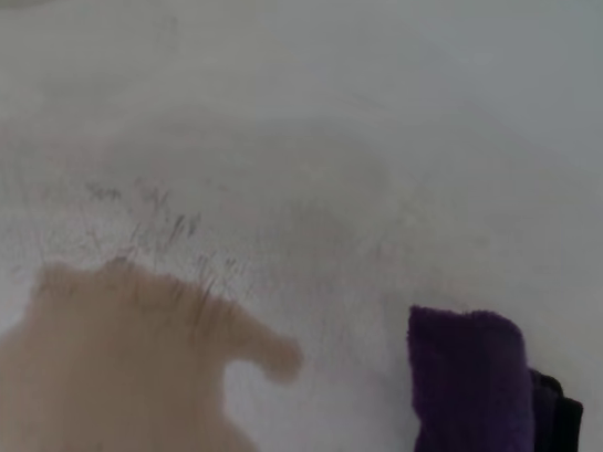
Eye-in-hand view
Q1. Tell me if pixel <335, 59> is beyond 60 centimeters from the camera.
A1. nope

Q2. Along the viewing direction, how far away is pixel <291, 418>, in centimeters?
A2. 19.4 centimeters

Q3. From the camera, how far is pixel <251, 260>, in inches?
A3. 8.6 inches

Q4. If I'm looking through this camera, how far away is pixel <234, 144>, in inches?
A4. 9.5 inches

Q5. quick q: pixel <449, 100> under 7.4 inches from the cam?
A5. nope

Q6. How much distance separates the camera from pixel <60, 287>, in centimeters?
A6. 20.6 centimeters

